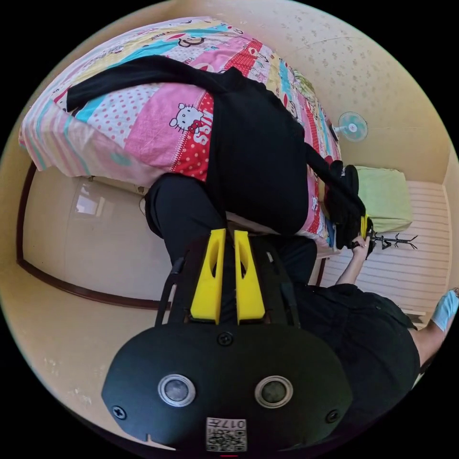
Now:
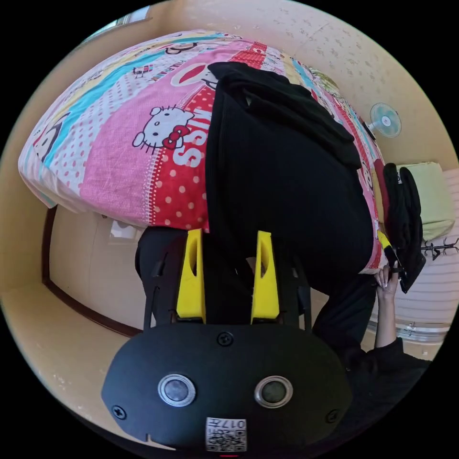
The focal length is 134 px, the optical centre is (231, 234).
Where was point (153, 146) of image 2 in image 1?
[182, 129]
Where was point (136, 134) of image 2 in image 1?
[172, 118]
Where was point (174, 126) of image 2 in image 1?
[194, 120]
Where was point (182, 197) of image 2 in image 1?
[195, 158]
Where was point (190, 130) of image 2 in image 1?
[202, 124]
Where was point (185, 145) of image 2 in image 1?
[200, 132]
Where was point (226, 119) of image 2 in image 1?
[221, 122]
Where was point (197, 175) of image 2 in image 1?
[204, 149]
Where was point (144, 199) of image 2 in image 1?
[173, 156]
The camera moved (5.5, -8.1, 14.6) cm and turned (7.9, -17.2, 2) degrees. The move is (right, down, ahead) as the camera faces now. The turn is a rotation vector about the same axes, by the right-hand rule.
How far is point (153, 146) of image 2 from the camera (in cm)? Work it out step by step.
Match in image 1: (182, 129)
Lens distortion: too large to triangulate
Depth: about 11.9 cm
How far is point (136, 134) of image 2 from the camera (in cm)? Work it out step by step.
Match in image 1: (172, 118)
Lens distortion: too large to triangulate
Depth: about 11.3 cm
